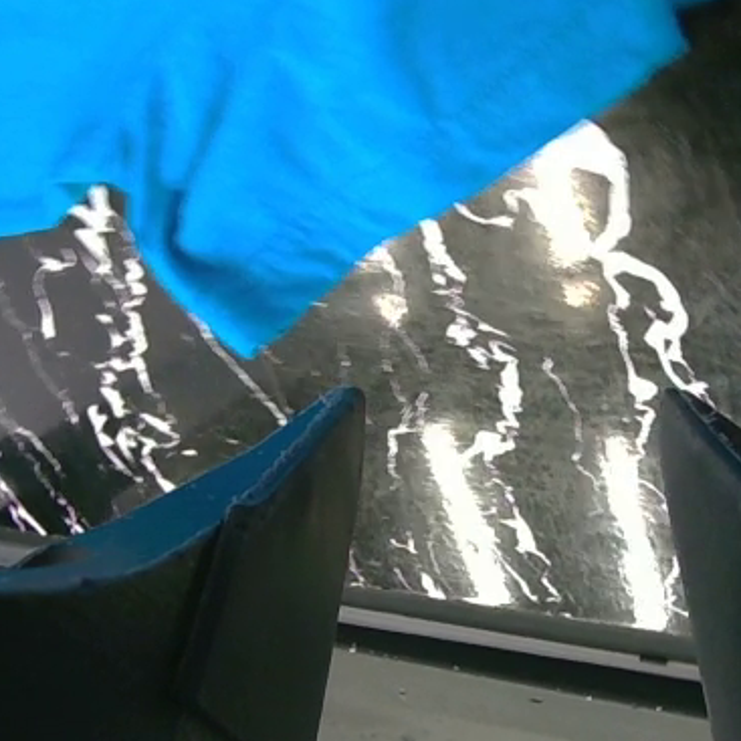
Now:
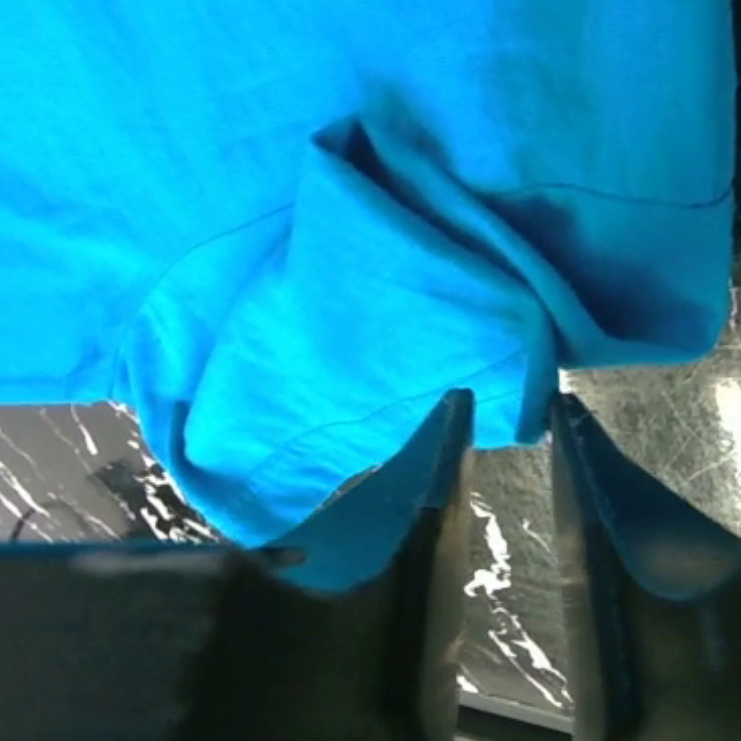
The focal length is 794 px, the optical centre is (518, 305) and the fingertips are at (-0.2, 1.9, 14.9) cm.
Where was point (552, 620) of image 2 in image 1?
[551, 486]
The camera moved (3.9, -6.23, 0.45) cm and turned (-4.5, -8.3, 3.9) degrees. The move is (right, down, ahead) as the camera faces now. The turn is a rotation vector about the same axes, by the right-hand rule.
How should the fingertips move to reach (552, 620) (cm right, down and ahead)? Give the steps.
Match in image 1: (551, 486)
Lens distortion: small
Corrected for the turn = (551, 486) rotated by (4.5, 8.3, -3.9) degrees = (677, 417)
Disparity in y = 417 - 620 = -203 px
Pixels from centre = 417 - 305 = 112 px
Depth = (focal length · move down - pixels from centre · move ahead) / disparity = (794 · (-6.23) - 112 · 0.45) / (-203) = (-4946.62 - 50.4) / (-203) = -4997.02 / (-203) = 24.6 cm
Right of the camera = (x - centre x) · depth / focal length = (552 - 518) · 24.6 / 794 = 1.1 cm
Down from the camera = (y - centre y) · depth / focal length = (620 - 305) · 24.6 / 794 = 9.8 cm
Offset = (right, down, depth) - fingertips = (1.1, 9.8, 24.6) - (-0.2, 1.9, 14.9) = (1.3, 7.9, 9.7) cm
Between the fingers? no
